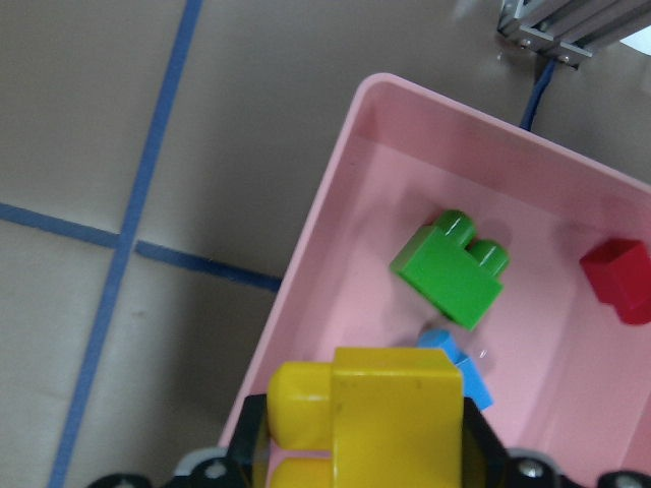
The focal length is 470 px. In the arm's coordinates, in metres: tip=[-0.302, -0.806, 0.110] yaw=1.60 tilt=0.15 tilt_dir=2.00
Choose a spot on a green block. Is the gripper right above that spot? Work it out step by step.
Green block: at (453, 272)
Where the gripper would land: (364, 414)
Gap right in the image ≈ 0.077 m
Gap up in the image ≈ 0.035 m
Image right, in the arm's axes = (cos(yaw), sin(yaw)) = (cos(1.60), sin(1.60)) = (-0.029, 1.000)
Image up, in the arm's axes = (-sin(yaw), cos(yaw)) = (-1.000, -0.029)
Move = gap right × image right + gap up × image up = 0.077 × (-0.029, 1.000) + 0.035 × (-1.000, -0.029) = (-0.037, 0.076) m
Goal = tip + move = (-0.302, -0.806) + (-0.037, 0.076) = (-0.339, -0.730) m
Length of the move = √((-0.037)² + 0.076²) = 0.085 m
Lined up (within 0.02 m)? 0.085 ≥ 0.02, so no
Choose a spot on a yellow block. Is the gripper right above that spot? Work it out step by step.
Yellow block: at (378, 421)
Where the gripper would land: (364, 414)
Gap right in the image ≈ -0.001 m
Gap up in the image ≈ 0.007 m
Image right, in the arm's axes = (cos(yaw), sin(yaw)) = (cos(1.60), sin(1.60)) = (-0.029, 1.000)
Image up, in the arm's axes = (-sin(yaw), cos(yaw)) = (-1.000, -0.029)
Move = gap right × image right + gap up × image up = -0.001 × (-0.029, 1.000) + 0.007 × (-1.000, -0.029) = (-0.007, -0.001) m
Goal = tip + move = (-0.302, -0.806) + (-0.007, -0.001) = (-0.309, -0.807) m
Length of the move = √((-0.007)² + (-0.001)²) = 0.007 m
Lined up (within 0.02 m)? 0.007 < 0.02, so yes
